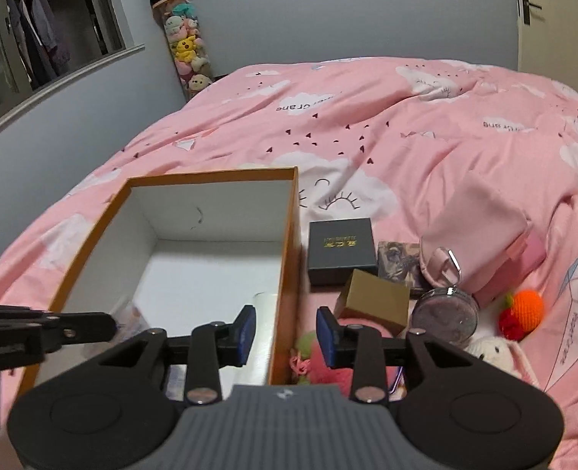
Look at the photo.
I need to know if point (234,21) is closer than 3 m to the camera. Return a boolean.
True
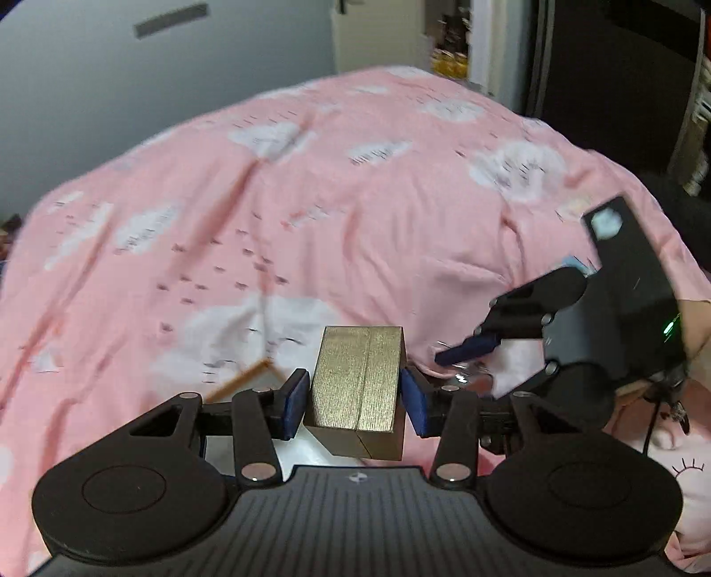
I need to know if point (283,319) is closer than 0.61 m to the camera. Return a boolean.
True
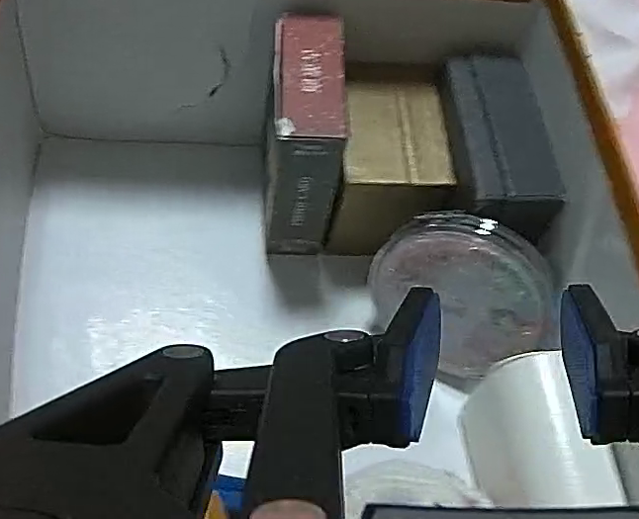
I need to know if point (611,459) is closer than 0.1 m to the camera. Return a boolean.
False
